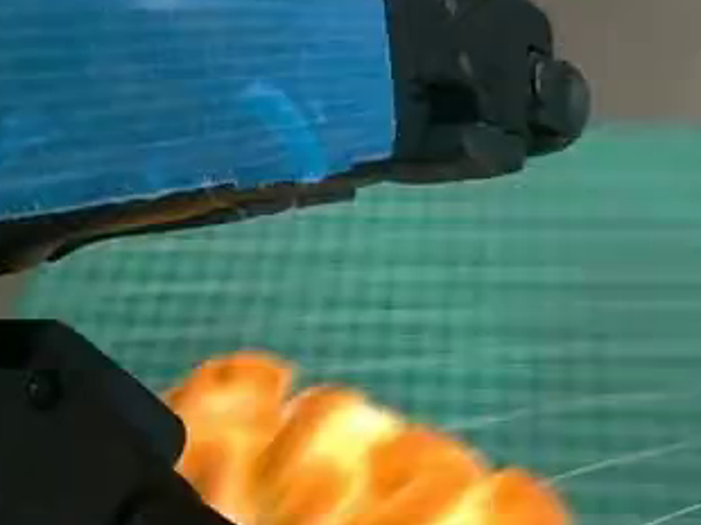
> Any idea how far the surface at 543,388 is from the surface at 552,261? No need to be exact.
5 centimeters.
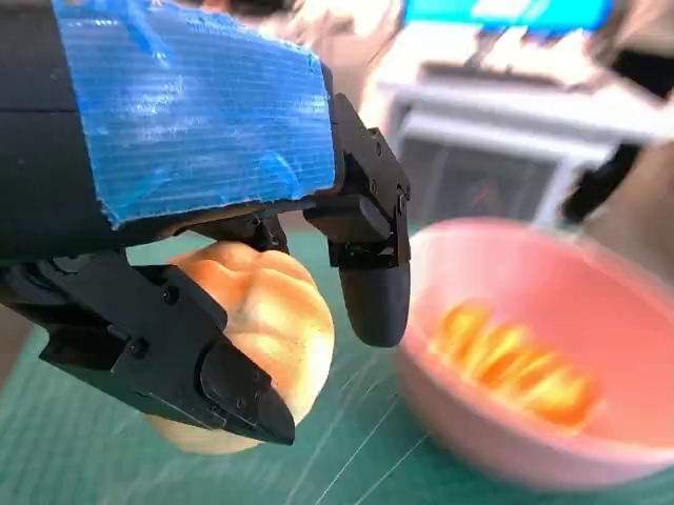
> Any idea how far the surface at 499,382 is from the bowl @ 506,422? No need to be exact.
8 centimeters.
